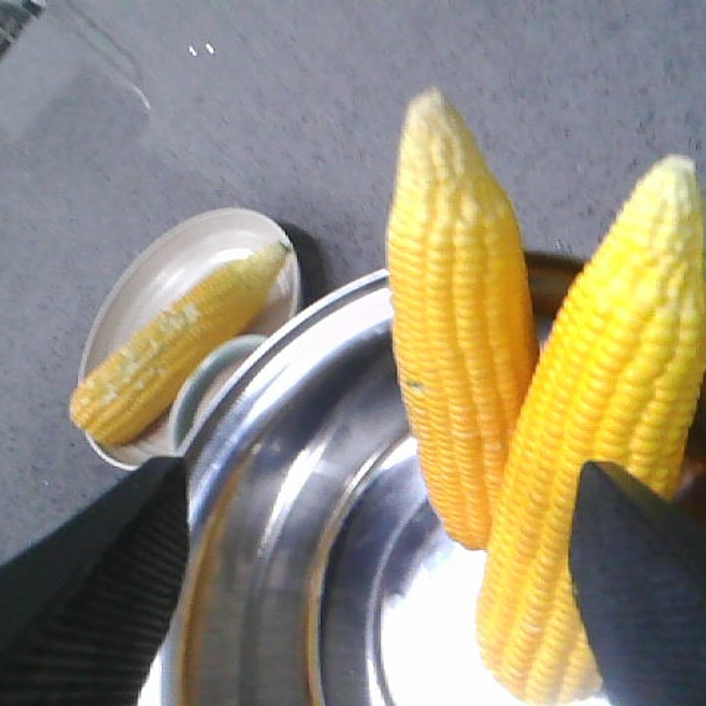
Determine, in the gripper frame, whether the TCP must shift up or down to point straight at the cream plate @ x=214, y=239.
down
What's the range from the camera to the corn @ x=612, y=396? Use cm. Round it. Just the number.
18
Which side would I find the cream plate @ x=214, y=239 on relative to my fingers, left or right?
left
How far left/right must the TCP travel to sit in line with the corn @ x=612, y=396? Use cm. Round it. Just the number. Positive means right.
6
